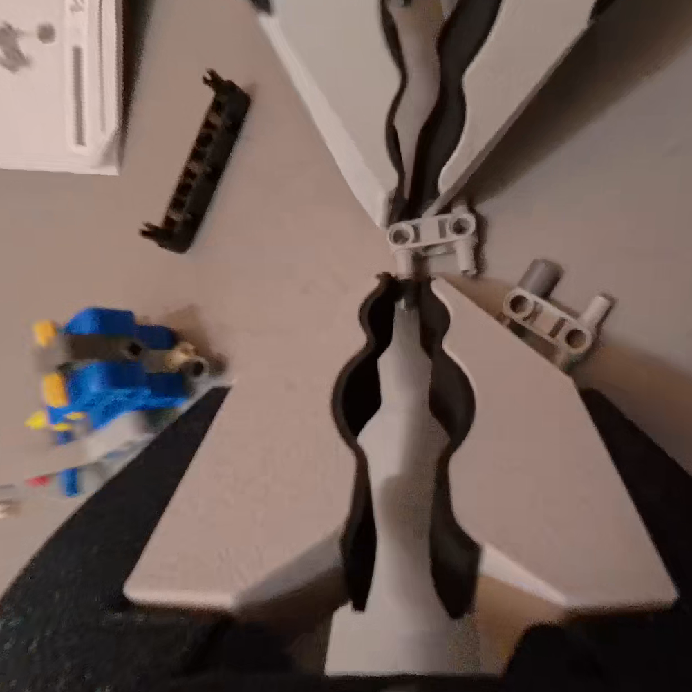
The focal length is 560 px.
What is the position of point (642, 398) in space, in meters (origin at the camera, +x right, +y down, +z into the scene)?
(0.073, 0.013, 0.129)

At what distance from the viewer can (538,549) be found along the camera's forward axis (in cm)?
6.8

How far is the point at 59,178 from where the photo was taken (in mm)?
208

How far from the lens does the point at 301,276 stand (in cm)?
16.9

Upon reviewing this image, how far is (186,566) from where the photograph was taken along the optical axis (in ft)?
0.23

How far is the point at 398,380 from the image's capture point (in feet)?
0.51

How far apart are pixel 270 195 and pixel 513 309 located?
8.3cm

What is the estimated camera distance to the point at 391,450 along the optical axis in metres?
0.15

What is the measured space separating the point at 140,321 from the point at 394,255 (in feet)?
0.29

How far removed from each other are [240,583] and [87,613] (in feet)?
0.06

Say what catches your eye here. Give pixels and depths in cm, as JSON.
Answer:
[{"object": "black holed beam", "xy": [200, 166], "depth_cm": 17.6}, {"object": "open instruction booklet", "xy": [12, 1], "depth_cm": 20.6}]

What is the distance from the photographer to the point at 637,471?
0.252 ft

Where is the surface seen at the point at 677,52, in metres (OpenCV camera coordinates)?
(0.084, -0.074, 0.131)

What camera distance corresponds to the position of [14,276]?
0.698 ft

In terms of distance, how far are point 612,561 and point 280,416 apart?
0.173ft
